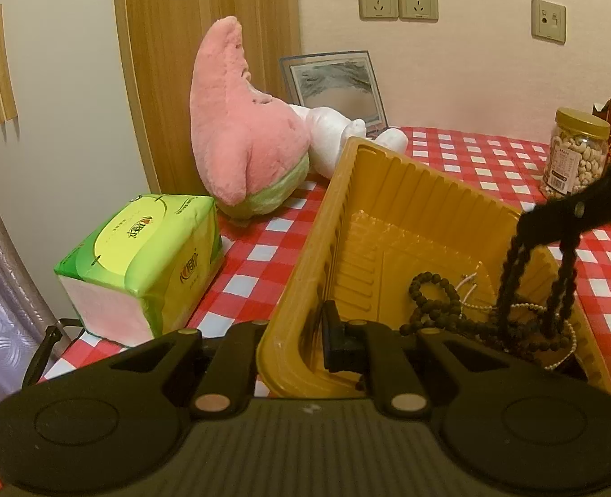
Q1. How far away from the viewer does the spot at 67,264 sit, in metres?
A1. about 0.217 metres

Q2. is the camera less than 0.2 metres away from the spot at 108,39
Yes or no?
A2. no

